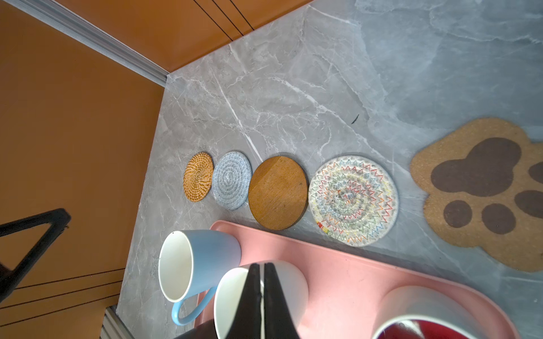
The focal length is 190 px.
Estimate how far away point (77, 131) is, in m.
0.52
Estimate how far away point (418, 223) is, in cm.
20.4
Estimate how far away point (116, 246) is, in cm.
59.8
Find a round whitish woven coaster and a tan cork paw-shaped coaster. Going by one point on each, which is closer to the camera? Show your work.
Round whitish woven coaster: at (352, 200), depth ≈ 23.9 cm
Tan cork paw-shaped coaster: at (481, 191), depth ≈ 17.8 cm
Compare the depths: 17.8 < 23.9
Closer to the camera: tan cork paw-shaped coaster
